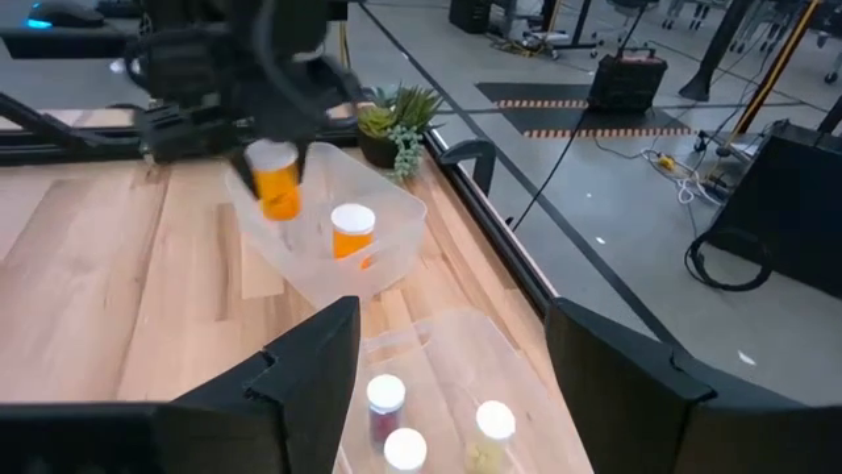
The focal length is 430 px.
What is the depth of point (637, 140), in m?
2.95
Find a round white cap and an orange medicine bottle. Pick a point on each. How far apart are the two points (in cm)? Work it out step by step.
Round white cap: pixel (404, 448), depth ~ 27.0 cm
Orange medicine bottle: pixel (270, 156), depth ~ 35.1 cm
Gap in the image plane ~ 23.0 cm
Depth gap = 35.1 - 27.0 = 8.1 cm
Straight-line distance = sqrt(gap in the image plane**2 + depth gap**2) = sqrt(23.0**2 + 8.1**2) = 24.4 cm
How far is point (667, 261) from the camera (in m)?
1.93
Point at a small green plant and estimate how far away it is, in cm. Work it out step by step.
Location: (375, 119)
Opposite edges: (358, 122), (395, 122)
Size in the image = 395 - 358 = 37 px
Real size ~ 5.5 cm
Depth = focal length * real size / size in the image = 430 * 5.5 / 37 = 63.9 cm
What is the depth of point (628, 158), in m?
2.72
